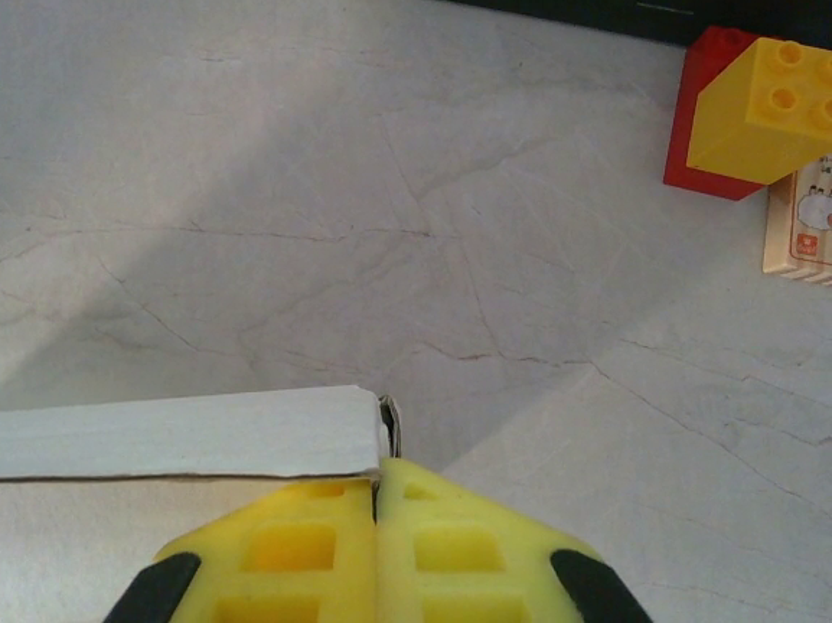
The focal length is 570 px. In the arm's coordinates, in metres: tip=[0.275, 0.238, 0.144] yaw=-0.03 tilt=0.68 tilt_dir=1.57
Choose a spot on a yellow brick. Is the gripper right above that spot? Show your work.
Yellow brick: pixel (762, 111)
Where the gripper would land: (379, 444)
Gap right in the picture ≈ 0.126 m
Gap up in the picture ≈ 0.106 m
Picture right, in the arm's axes = (cos(yaw), sin(yaw)) = (cos(-0.03), sin(-0.03)) = (1.000, -0.030)
Picture up, in the arm's axes = (-sin(yaw), cos(yaw)) = (0.030, 1.000)
Move = gap right × picture right + gap up × picture up = 0.126 × (1.000, -0.030) + 0.106 × (0.030, 1.000) = (0.129, 0.102) m
Target = tip + move = (0.275, 0.238) + (0.129, 0.102) = (0.404, 0.340) m
Distance to move = √(0.129² + 0.102²) = 0.164 m
Lined up (within 0.02 m)? 0.164 ≥ 0.02, so no
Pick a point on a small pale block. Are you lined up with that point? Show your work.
Small pale block: pixel (802, 219)
Where the gripper would land: (379, 444)
Gap right in the picture ≈ 0.166 m
Gap up in the picture ≈ 0.084 m
Picture right, in the arm's axes = (cos(yaw), sin(yaw)) = (cos(-0.03), sin(-0.03)) = (1.000, -0.030)
Picture up, in the arm's axes = (-sin(yaw), cos(yaw)) = (0.030, 1.000)
Move = gap right × picture right + gap up × picture up = 0.166 × (1.000, -0.030) + 0.084 × (0.030, 1.000) = (0.169, 0.079) m
Target = tip + move = (0.275, 0.238) + (0.169, 0.079) = (0.444, 0.317) m
Distance to move = √(0.169² + 0.079²) = 0.187 m
Lined up (within 0.02 m)? 0.187 ≥ 0.02, so no
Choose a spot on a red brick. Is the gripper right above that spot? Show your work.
Red brick: pixel (681, 120)
Where the gripper would land: (379, 444)
Gap right in the picture ≈ 0.128 m
Gap up in the picture ≈ 0.130 m
Picture right, in the arm's axes = (cos(yaw), sin(yaw)) = (cos(-0.03), sin(-0.03)) = (1.000, -0.030)
Picture up, in the arm's axes = (-sin(yaw), cos(yaw)) = (0.030, 1.000)
Move = gap right × picture right + gap up × picture up = 0.128 × (1.000, -0.030) + 0.130 × (0.030, 1.000) = (0.132, 0.126) m
Target = tip + move = (0.275, 0.238) + (0.132, 0.126) = (0.407, 0.364) m
Distance to move = √(0.132² + 0.126²) = 0.182 m
Lined up (within 0.02 m)? 0.182 ≥ 0.02, so no
